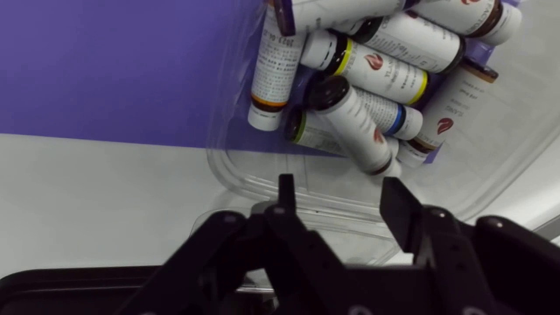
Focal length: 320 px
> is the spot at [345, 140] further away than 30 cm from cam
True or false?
False.
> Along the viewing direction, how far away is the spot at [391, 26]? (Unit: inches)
Roughly 6.7 in.
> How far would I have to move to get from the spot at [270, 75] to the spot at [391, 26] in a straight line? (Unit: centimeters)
About 6.9 cm.
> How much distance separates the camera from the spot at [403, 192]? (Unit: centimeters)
Its depth is about 14.5 cm.
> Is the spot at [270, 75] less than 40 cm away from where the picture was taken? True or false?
True.
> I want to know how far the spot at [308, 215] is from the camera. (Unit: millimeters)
Depth: 264 mm.
